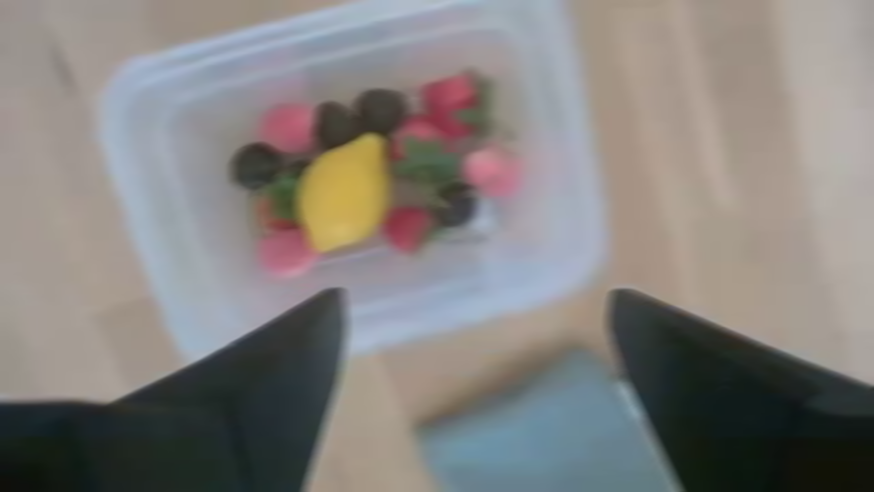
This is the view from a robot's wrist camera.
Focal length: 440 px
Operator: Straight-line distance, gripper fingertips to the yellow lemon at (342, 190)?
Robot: 11.7 cm
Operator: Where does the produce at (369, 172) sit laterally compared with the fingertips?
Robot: 4.2 cm to the left
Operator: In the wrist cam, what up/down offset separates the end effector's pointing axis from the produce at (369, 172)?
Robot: 1.6 cm up
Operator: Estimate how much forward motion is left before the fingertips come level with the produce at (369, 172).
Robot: 10.7 cm
